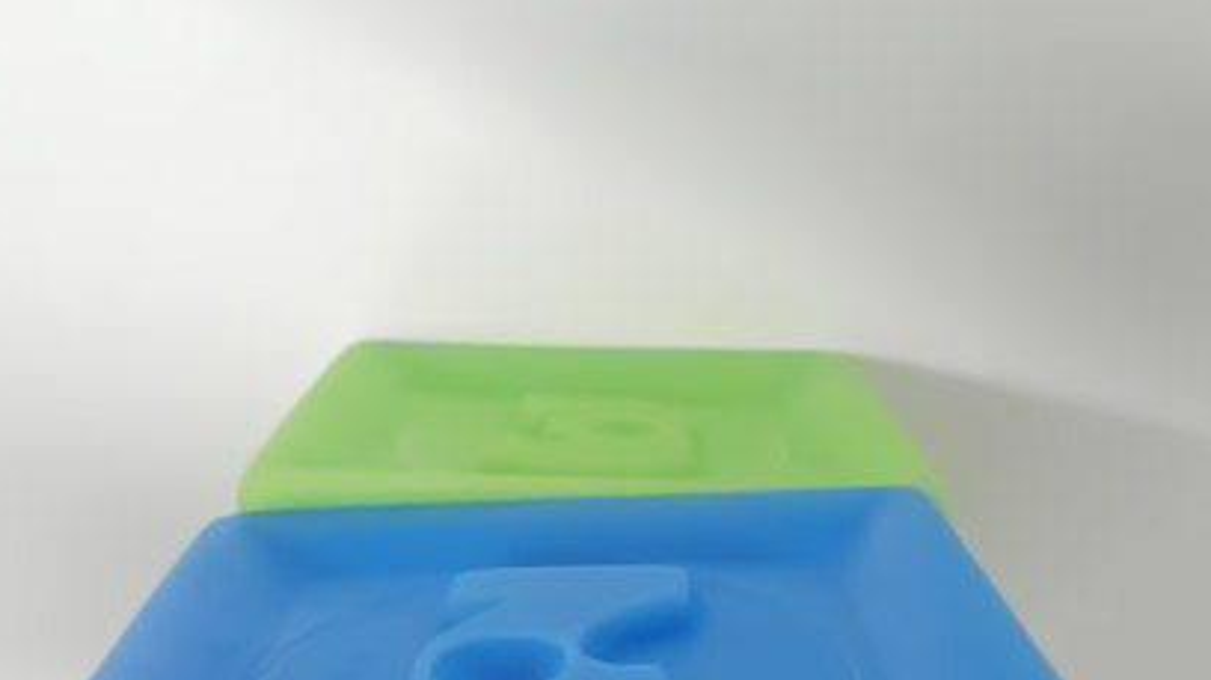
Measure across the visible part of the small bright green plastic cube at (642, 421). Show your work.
Physical size ≈ 6.0 cm
Opposite edges: (279, 428), (890, 417)
Size in pixels = sqrt((890 - 279)^2 + (428 - 417)^2) = 611 px
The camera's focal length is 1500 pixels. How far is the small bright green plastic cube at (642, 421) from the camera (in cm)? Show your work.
Distance = focal length * physical size / size in pixels = 1500 * 6.0 / 611 = 14.7 cm
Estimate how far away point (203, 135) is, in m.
0.158
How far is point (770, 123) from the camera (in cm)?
15.7
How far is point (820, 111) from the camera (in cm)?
15.7
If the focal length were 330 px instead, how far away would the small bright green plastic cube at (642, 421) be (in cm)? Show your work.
Distance = focal length * physical size / size in pixels = 330 * 6.0 / 611 = 3.2 cm
